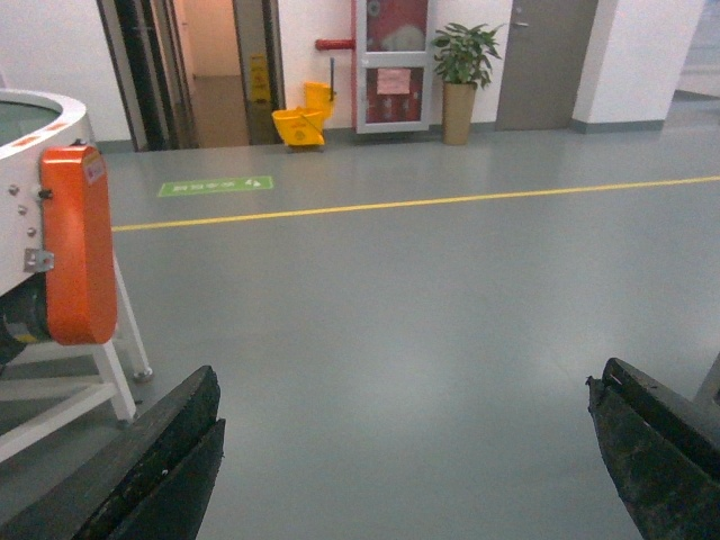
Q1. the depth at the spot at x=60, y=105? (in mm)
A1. The spot at x=60, y=105 sits 1324 millimeters from the camera.

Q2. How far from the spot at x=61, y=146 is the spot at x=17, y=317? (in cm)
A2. As the crow flies, the spot at x=17, y=317 to the spot at x=61, y=146 is 38.4 centimeters.

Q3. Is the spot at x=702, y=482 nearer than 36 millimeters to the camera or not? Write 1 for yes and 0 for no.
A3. 0

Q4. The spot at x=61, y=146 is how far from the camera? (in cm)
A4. The z-distance from the camera to the spot at x=61, y=146 is 100.4 centimeters.

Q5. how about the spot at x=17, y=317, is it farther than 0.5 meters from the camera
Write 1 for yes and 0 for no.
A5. 1

